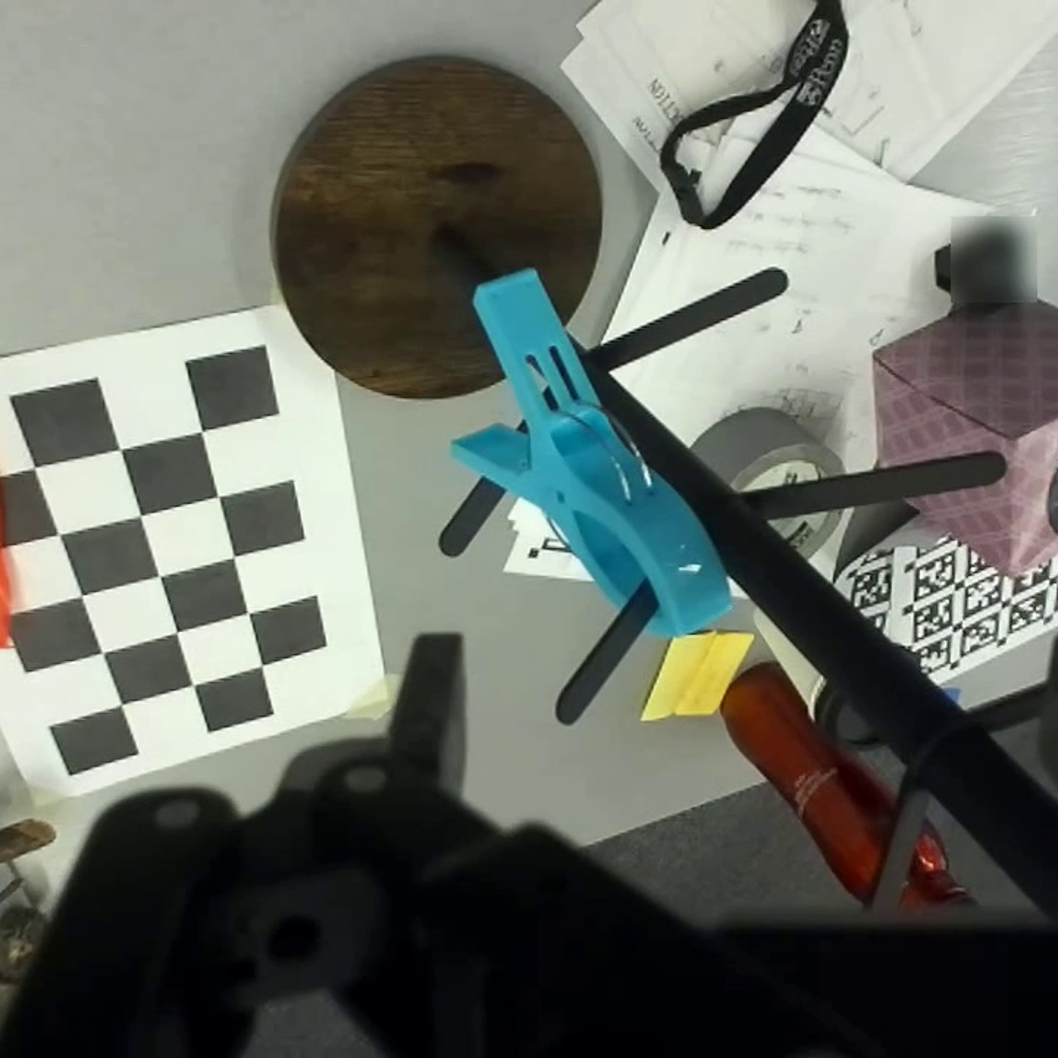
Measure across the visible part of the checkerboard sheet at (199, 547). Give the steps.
Actual size ≈ 17.8 cm
Edges: (15, 581), (358, 518)
Apparent size = sqrt((358 - 15)^2 + (581 - 518)^2) = 349 px
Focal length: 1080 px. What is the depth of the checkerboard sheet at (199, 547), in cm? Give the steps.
Distance = focal length * actual size / apparent size = 1080 * 17.8 / 349 = 55.1 cm
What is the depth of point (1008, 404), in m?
0.621
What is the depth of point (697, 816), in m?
2.165
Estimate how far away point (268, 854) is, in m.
0.111
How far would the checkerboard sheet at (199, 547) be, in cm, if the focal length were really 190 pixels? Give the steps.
Distance = focal length * actual size / apparent size = 190 * 17.8 / 349 = 9.7 cm
